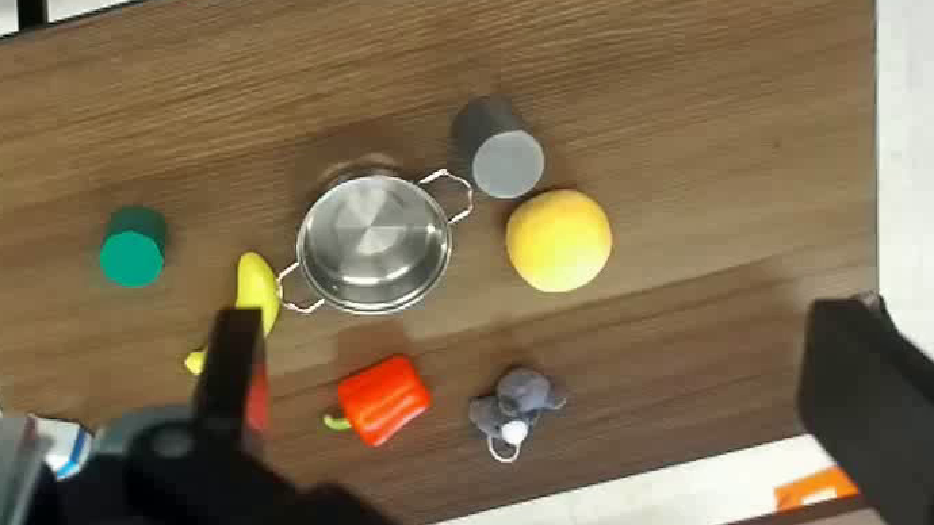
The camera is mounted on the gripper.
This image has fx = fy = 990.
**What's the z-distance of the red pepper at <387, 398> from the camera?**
About 700 millimetres

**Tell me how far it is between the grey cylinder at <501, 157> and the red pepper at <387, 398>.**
About 210 millimetres

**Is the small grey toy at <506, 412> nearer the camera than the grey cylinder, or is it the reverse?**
The grey cylinder

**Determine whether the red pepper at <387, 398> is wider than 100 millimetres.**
No

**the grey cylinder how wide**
About 45 millimetres

